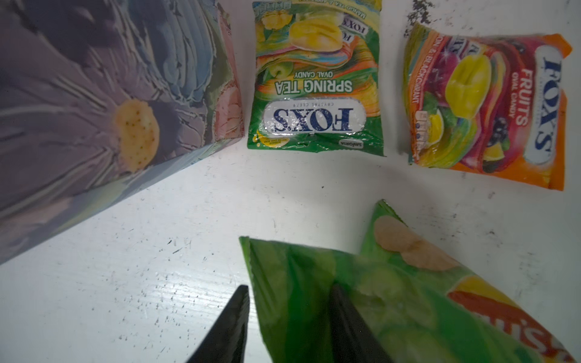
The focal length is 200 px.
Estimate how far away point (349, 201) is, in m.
0.210
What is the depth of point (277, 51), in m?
0.195
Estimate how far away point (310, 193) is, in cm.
21.3
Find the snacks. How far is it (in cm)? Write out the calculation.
Position in the image: (314, 94)
Edges: (255, 77), (378, 77)
Apparent span = 378 - 255 = 123 px
Actual span ≈ 11.9 cm
Distance = focal length · actual span / apparent span = 200 · 11.9 / 123 = 19.3 cm
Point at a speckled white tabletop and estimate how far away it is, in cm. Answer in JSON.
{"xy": [157, 251], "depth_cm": 22.0}
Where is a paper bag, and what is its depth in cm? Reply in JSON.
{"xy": [93, 126], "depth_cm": 6.3}
